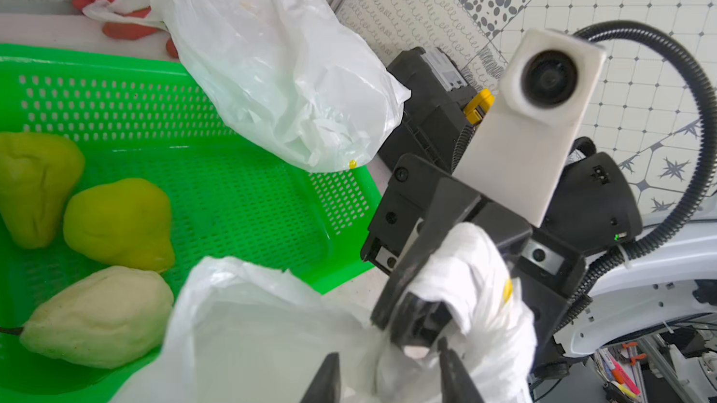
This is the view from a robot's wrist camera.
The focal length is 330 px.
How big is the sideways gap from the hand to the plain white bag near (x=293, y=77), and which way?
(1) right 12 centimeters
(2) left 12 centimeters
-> 2
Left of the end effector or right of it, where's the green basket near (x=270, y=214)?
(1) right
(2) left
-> 2
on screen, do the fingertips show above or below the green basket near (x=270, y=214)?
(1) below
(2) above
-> 1
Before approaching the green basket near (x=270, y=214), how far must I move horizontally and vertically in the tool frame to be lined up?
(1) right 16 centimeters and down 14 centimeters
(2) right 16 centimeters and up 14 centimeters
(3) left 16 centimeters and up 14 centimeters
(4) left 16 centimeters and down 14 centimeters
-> 4
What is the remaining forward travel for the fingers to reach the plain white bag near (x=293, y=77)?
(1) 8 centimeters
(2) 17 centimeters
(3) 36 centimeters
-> 3
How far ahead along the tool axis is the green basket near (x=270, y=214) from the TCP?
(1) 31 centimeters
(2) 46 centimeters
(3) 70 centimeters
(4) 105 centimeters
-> 1
